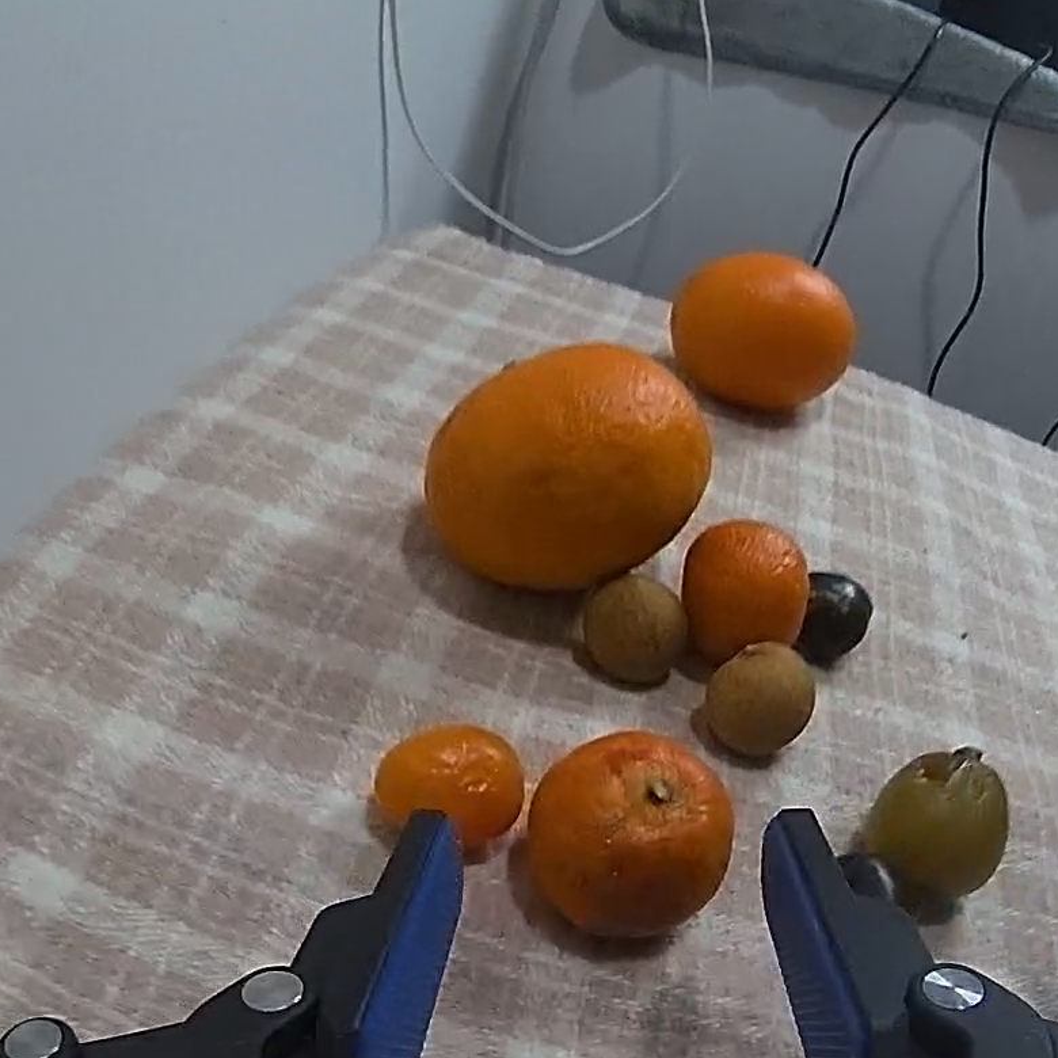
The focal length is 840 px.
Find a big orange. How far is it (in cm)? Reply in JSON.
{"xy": [573, 464], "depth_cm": 18.1}
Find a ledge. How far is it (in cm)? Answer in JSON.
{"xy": [814, 30], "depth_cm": 41.7}
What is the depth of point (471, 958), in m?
0.143
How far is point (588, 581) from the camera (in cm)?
20.1
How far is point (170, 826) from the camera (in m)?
0.143
